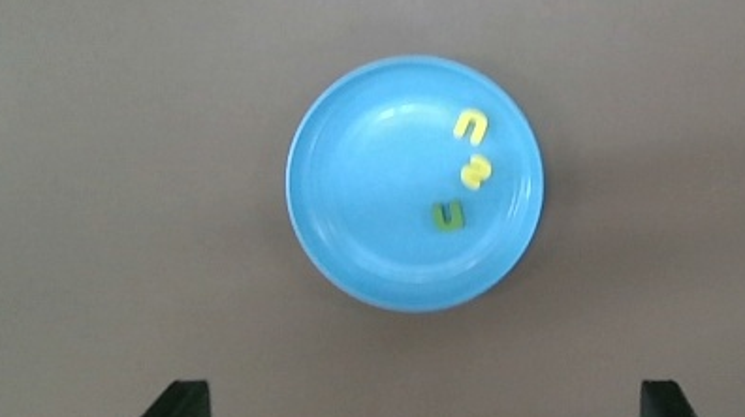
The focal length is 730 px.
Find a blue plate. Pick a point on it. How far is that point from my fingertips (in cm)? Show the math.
Where the fingertips would meet: at (428, 396), depth ~ 16.4 cm
Blue plate: at (416, 169), depth ~ 57.8 cm
Forward = object depth - fingertip depth = 57.8 - 16.4 = 41.4 cm
Right of the fingertips ~ -3.5 cm
Down from the fingertips ~ -2.3 cm
Distance = sqrt(forward**2 + right**2 + down**2) = sqrt(41.4**2 + (-3.5)**2 + (-2.3)**2) = 41.6 cm
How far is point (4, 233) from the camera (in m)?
0.585
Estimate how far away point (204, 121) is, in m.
0.579
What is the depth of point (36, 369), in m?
0.594
